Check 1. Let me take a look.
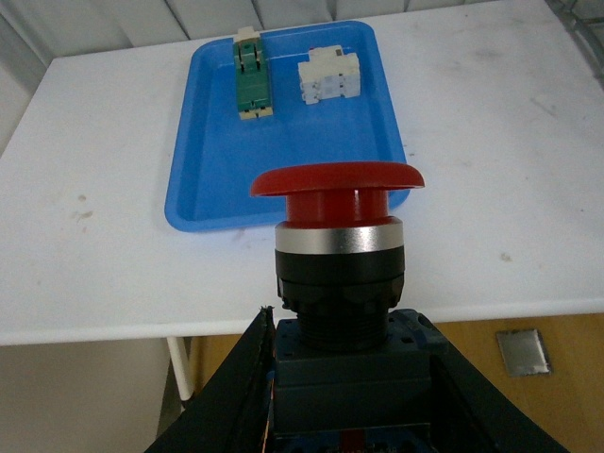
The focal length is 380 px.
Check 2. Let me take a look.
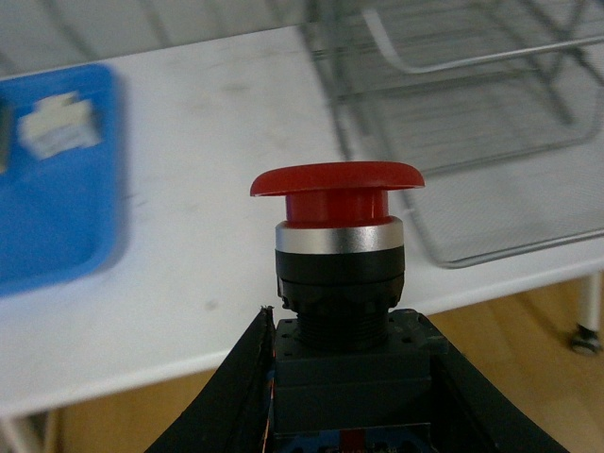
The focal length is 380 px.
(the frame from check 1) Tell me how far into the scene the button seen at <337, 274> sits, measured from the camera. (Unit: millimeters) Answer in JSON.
{"value_mm": 76}
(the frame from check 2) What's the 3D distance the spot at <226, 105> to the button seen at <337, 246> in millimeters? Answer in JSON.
{"value_mm": 483}
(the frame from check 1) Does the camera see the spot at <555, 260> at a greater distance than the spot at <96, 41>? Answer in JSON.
{"value": false}
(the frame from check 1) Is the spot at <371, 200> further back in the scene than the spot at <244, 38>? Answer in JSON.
{"value": false}
